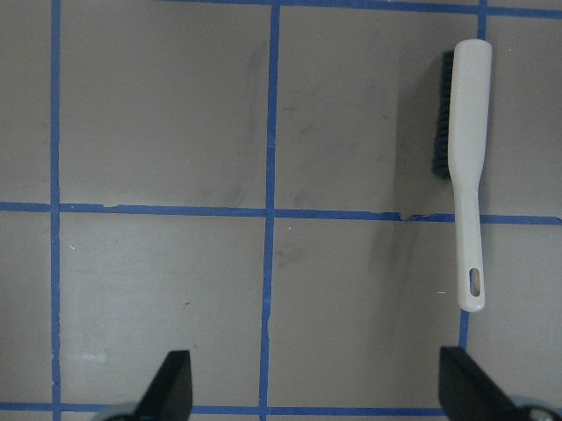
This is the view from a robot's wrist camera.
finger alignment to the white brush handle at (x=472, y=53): Right 0.182 m / up 0.196 m
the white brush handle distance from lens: 0.415 m
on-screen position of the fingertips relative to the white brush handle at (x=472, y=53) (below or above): Below
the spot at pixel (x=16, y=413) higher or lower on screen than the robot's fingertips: Lower
